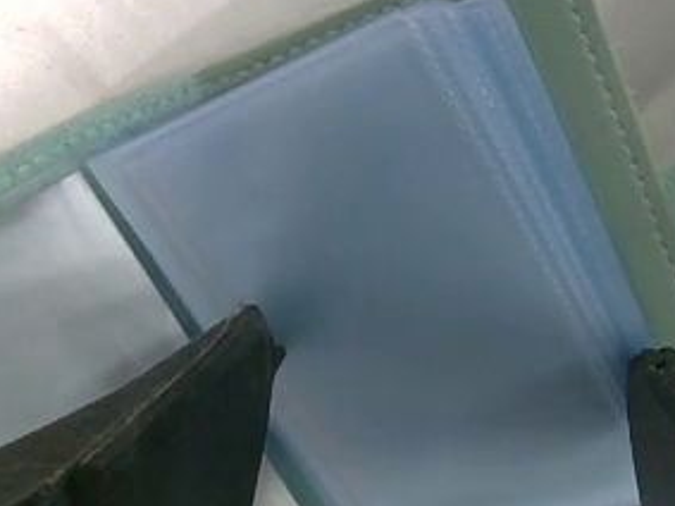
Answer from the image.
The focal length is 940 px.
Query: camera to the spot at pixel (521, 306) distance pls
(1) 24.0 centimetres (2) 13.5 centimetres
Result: (2)
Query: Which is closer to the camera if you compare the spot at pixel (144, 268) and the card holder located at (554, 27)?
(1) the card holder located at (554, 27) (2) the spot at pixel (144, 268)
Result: (1)
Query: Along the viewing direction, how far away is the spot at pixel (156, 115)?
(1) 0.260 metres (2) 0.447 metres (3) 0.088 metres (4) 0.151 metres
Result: (4)
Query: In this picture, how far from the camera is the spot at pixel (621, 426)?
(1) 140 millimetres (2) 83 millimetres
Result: (1)
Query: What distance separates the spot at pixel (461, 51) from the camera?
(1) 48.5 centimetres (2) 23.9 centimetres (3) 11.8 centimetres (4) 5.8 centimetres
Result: (3)
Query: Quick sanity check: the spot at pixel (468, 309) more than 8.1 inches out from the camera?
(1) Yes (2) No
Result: (2)
